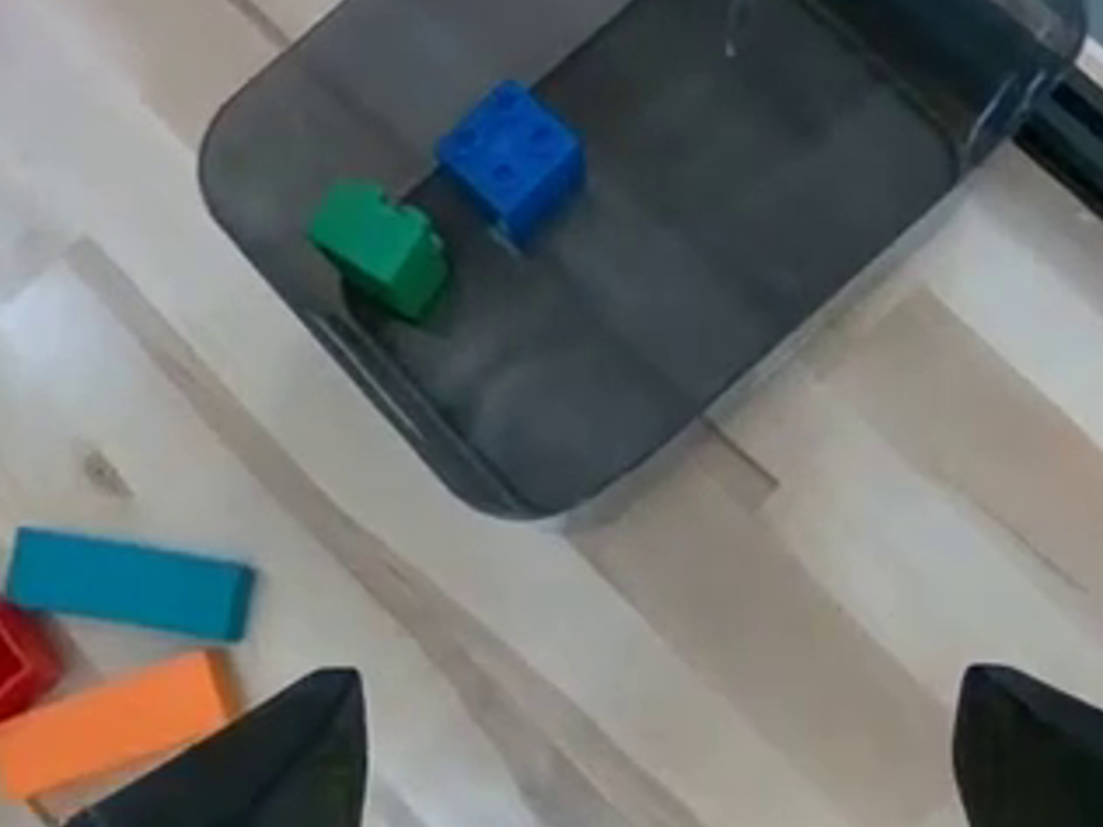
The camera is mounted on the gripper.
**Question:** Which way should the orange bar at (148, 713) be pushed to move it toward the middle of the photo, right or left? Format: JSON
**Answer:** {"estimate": "right"}

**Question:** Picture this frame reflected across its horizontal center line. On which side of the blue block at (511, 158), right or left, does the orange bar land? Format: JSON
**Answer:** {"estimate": "left"}

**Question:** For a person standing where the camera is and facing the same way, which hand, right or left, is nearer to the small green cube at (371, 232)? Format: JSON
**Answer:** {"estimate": "left"}

